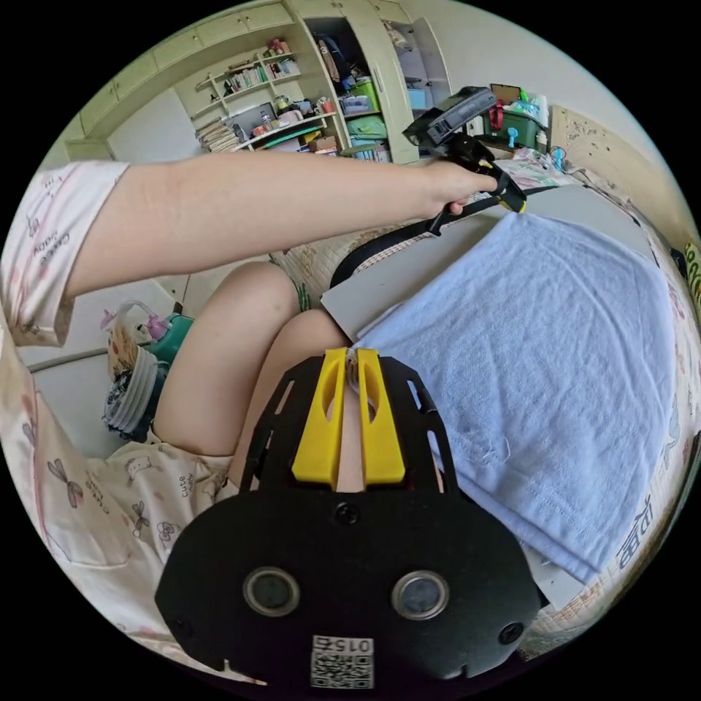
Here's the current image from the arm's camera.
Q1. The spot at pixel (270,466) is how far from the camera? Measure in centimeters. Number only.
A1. 6.1

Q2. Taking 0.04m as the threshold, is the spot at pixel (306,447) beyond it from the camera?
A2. Yes.

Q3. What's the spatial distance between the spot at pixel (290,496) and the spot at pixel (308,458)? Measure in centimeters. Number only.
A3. 1.8

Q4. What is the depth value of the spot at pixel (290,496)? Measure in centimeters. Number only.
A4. 4.8

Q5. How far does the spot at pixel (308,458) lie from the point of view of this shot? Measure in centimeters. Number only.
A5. 6.5

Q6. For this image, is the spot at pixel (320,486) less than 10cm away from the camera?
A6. Yes.

